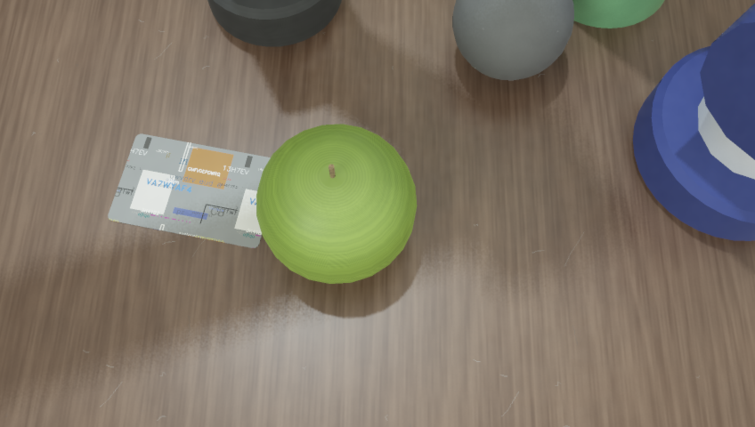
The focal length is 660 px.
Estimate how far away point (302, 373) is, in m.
0.339
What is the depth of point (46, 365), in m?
0.339
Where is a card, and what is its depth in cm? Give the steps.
Position in the image: (190, 190)
Edge pixels: (183, 234), (200, 145)
Apparent size = sqrt((200 - 183)^2 + (234 - 145)^2) = 91 px
Real size ≈ 5.3 cm
Distance from the camera = focal length * real size / apparent size = 660 * 5.3 / 91 = 38.4 cm
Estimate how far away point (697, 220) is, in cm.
35.3
